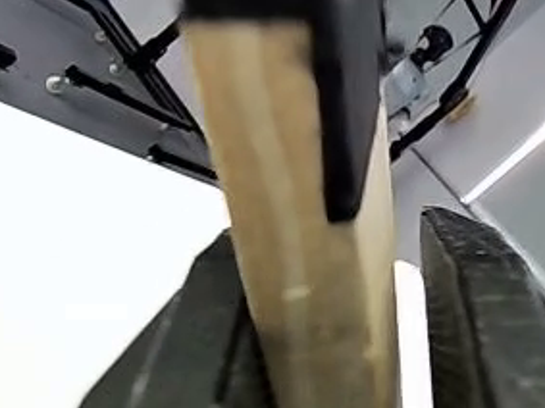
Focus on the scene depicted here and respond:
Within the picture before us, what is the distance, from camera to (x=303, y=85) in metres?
0.05

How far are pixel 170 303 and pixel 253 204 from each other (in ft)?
0.07

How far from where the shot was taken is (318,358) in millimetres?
66

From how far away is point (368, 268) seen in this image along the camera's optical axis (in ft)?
0.20

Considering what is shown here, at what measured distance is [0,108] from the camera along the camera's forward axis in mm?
488

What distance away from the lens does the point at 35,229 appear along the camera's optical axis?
1.341 ft

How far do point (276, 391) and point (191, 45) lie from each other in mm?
40

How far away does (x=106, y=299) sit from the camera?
0.41m

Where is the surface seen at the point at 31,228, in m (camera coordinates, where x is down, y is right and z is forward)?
(0.014, -0.150, 0.407)

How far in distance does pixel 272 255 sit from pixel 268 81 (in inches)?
0.72

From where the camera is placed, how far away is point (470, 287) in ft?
0.21

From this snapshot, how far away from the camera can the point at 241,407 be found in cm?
6.4

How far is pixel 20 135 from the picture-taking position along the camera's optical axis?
0.48m

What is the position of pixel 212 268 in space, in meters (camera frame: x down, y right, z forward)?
(0.008, -0.007, 0.077)

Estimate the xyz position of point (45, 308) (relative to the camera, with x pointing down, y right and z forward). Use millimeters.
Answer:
(58, -125, 361)
